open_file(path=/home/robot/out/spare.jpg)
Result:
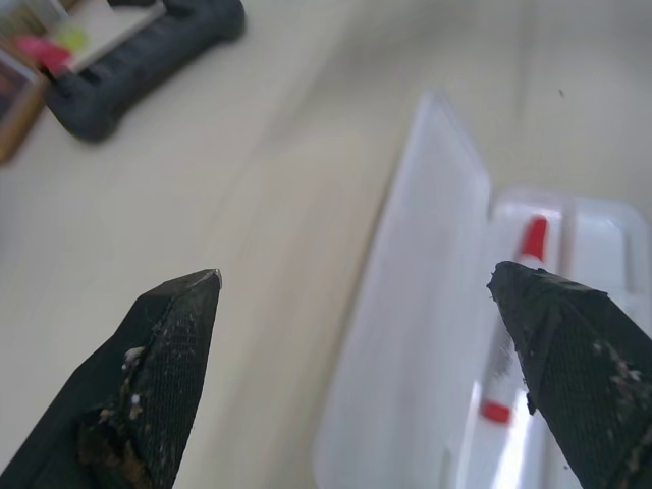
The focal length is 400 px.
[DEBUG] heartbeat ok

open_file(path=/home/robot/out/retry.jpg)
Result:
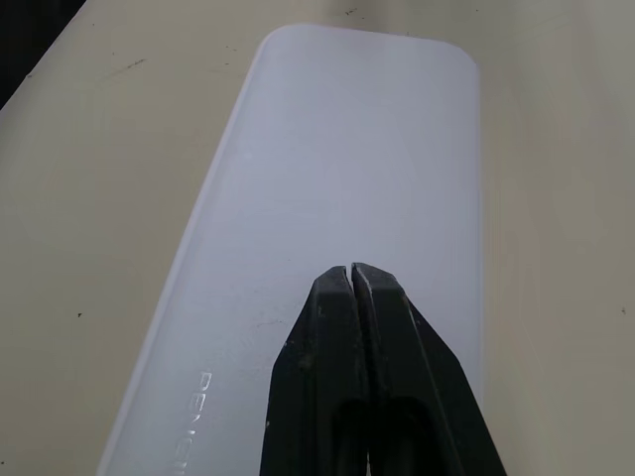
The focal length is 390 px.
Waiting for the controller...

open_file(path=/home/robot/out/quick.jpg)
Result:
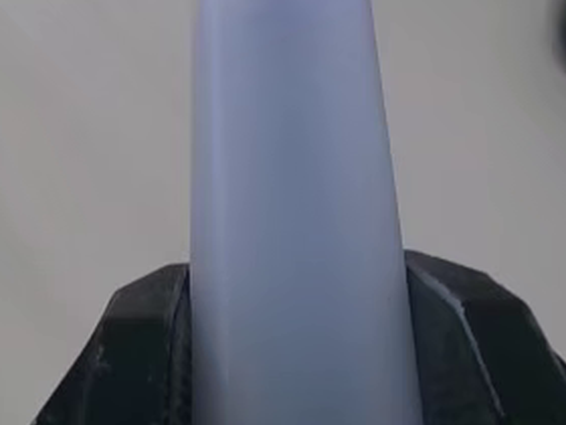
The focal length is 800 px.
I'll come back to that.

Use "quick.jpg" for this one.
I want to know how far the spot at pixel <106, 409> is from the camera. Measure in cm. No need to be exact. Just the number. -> 7
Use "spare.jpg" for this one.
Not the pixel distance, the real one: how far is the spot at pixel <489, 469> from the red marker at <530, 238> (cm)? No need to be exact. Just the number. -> 13
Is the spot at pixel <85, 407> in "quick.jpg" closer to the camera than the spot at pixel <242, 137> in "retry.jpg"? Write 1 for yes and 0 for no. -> 1
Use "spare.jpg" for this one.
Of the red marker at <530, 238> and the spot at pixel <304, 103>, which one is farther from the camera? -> spot at pixel <304, 103>
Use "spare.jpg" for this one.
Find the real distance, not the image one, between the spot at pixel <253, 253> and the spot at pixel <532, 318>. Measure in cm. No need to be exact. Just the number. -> 22
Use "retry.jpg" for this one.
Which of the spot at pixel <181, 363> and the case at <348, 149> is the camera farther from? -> case at <348, 149>
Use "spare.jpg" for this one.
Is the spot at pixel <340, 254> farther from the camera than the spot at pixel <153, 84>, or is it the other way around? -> spot at pixel <153, 84>
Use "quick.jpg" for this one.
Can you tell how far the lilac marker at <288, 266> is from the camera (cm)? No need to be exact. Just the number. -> 9
